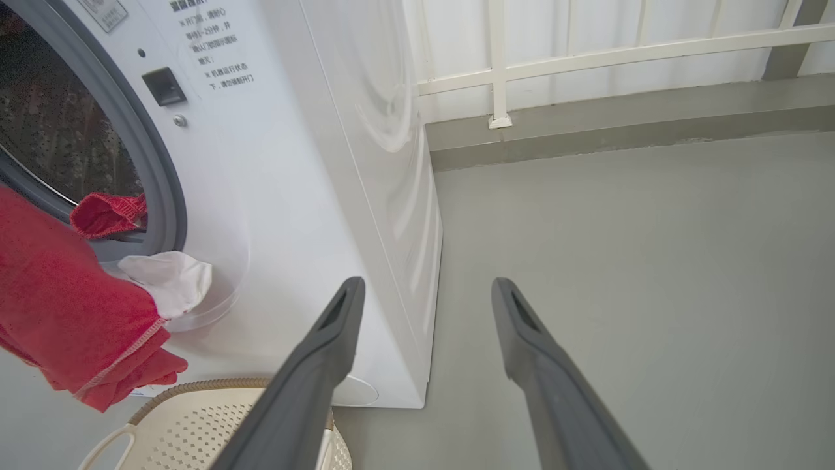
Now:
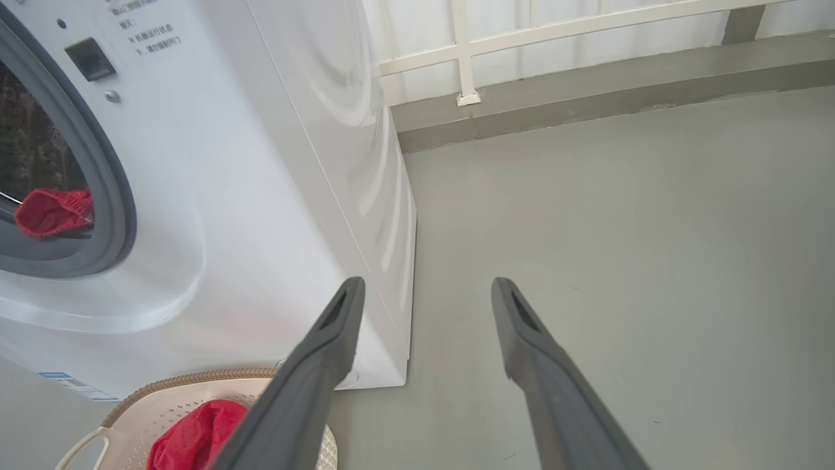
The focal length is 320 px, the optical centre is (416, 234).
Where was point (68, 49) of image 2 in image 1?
[144, 76]
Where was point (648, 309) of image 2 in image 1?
[679, 351]
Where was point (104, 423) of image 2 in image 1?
[131, 420]
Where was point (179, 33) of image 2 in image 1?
[252, 72]
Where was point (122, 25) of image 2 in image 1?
[201, 61]
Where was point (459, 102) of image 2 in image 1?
[491, 124]
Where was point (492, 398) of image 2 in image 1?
[511, 431]
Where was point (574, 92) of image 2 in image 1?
[607, 121]
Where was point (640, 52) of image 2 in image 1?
[677, 83]
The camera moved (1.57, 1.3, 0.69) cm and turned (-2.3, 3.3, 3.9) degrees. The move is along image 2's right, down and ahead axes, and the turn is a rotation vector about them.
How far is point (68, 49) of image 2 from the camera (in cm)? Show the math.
Same point in image 1: (144, 76)
Lens distortion: too large to triangulate
Depth ≈ 18.3 cm
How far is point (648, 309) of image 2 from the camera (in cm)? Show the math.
Same point in image 1: (679, 351)
Lens distortion: small
With the camera's turn undone = (679, 351) rotated by (2.3, -3.3, -3.9) degrees = (653, 315)
Disparity in y = 315 - 309 = 6 px, too small to triangulate
Depth ≈ 46.5 cm
